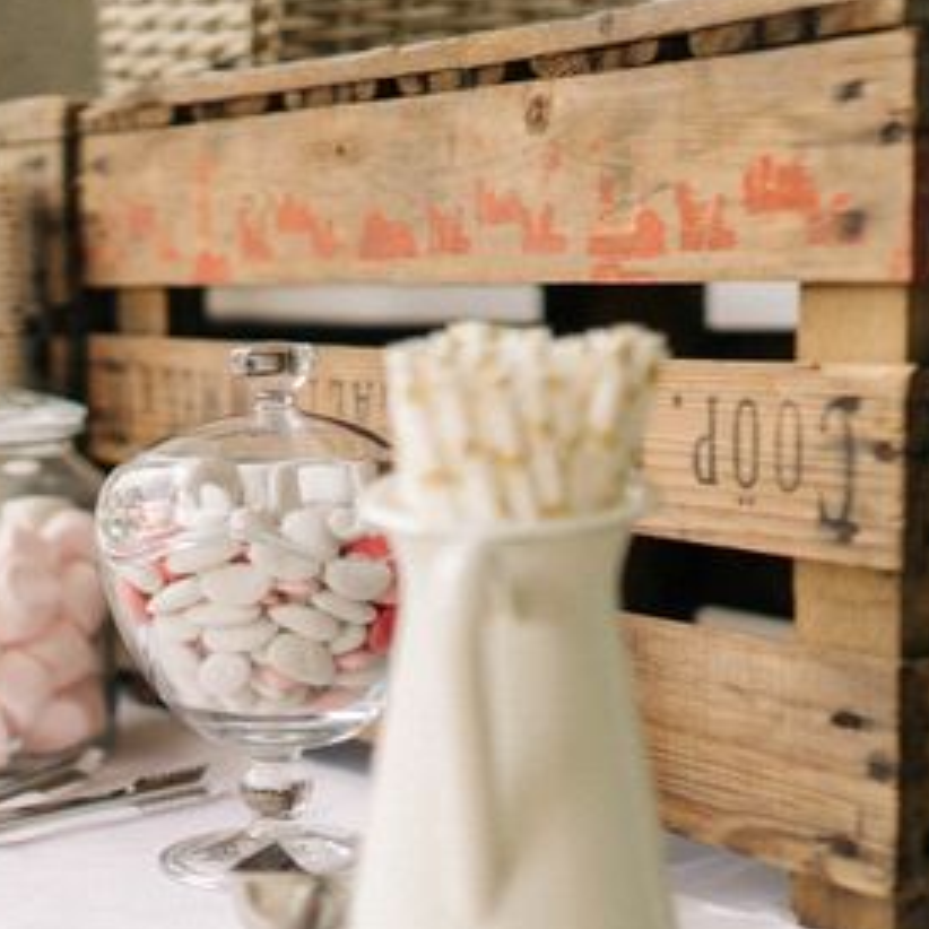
(1) Is the metal tong more distant from the camera than 2.1 ft? Yes or no?
Solution: Yes
(2) depth of the glass candy jar at [255, 601]
Use feet.
Solution: 5
(3) is the camera less than 6 ft away from the white ceramic pitcher
Yes or no?
Solution: Yes
(4) Q: distance between the white ceramic pitcher at [510, 818] and the glass candy jar at [255, 601]? Use feet.
Solution: 1
(5) Quick one: depth of point [856, 567]? Use feet.
Solution: 4
(6) Am I right that point [639, 106] is closer to the camera than point [635, 849], or not? Yes or no?
Solution: No
